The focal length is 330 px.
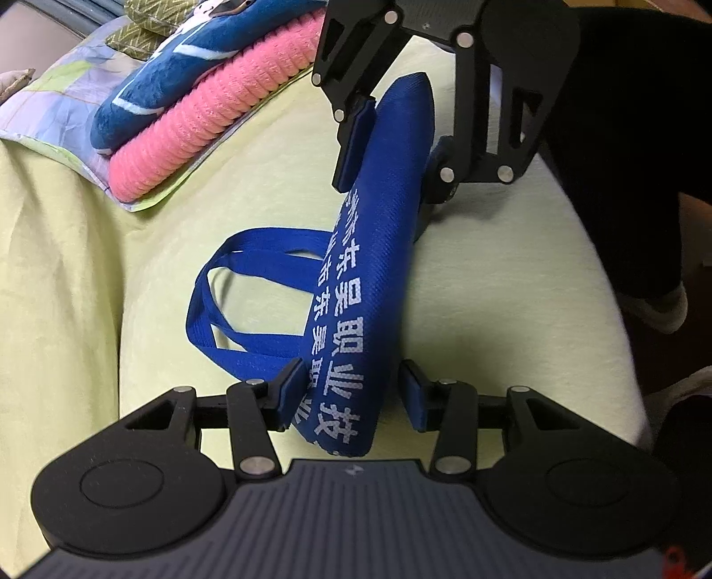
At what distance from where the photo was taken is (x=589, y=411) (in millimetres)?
119

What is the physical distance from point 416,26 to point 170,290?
0.37 metres

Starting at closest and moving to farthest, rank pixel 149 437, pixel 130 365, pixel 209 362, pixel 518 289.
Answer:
pixel 149 437, pixel 518 289, pixel 209 362, pixel 130 365

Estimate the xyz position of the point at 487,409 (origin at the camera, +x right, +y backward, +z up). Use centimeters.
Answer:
(4.1, -9.5, -3.7)

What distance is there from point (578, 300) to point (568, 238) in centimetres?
3.6

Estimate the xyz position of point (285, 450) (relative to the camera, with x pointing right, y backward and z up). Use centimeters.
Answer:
(-4.8, -19.4, -10.3)

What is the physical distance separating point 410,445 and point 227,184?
345 millimetres

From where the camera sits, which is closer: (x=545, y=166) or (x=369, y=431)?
(x=369, y=431)

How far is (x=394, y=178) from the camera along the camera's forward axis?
0.481ft

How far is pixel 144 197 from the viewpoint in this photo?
1.630ft

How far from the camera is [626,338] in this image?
0.12 m

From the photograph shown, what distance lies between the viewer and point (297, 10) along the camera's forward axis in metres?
0.29

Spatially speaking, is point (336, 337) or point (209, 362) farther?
point (209, 362)

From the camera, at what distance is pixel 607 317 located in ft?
0.43

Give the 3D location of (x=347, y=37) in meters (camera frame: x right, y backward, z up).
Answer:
(-0.006, -0.130, 0.127)

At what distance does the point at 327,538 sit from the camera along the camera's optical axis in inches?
1.59

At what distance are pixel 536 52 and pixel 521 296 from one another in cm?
11.4

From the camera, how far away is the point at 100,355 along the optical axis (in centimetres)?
37.9

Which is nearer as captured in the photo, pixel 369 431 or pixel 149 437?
pixel 149 437

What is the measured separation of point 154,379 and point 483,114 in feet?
1.28

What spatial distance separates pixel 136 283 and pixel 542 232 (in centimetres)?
53.9

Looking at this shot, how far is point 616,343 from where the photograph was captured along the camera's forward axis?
0.13 metres

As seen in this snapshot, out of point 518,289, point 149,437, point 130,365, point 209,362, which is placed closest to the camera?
point 149,437
